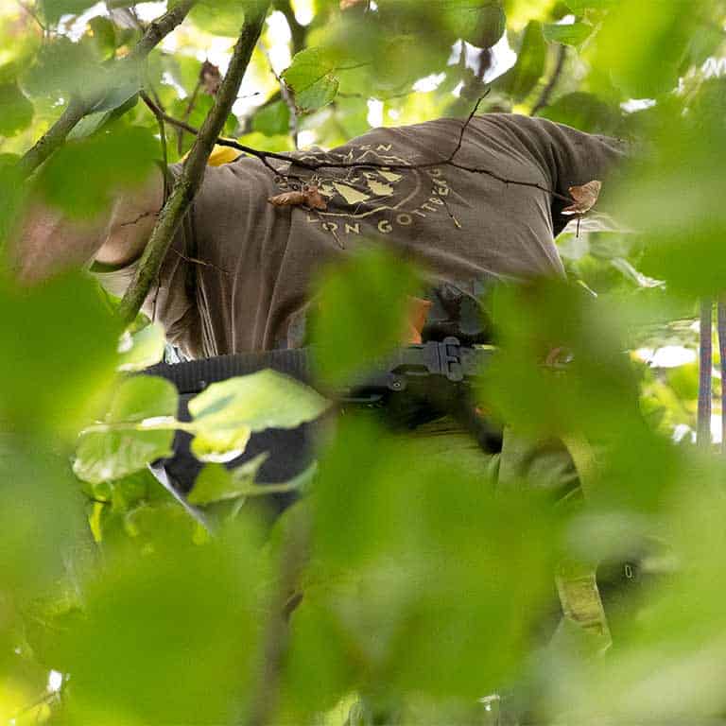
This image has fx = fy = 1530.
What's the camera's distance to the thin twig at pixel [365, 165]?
144.6 centimeters
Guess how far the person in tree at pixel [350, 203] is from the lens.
172.8 centimeters
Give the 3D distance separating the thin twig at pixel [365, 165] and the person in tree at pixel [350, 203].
28.2 centimeters
